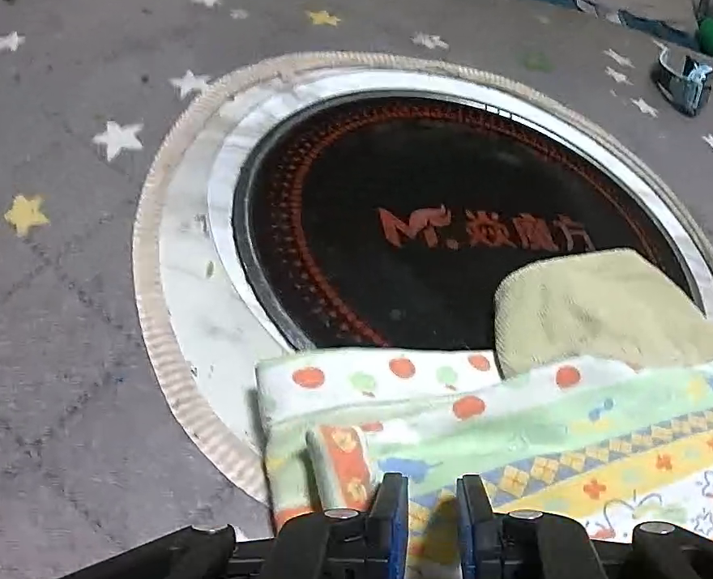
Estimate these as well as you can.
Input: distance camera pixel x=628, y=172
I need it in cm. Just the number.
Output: 35.4
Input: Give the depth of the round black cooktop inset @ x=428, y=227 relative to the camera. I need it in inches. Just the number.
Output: 10.7
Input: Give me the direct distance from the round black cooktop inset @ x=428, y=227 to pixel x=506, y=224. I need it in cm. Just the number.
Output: 4.2
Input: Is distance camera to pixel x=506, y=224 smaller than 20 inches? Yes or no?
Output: Yes.
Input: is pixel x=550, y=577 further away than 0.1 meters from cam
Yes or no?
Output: No.
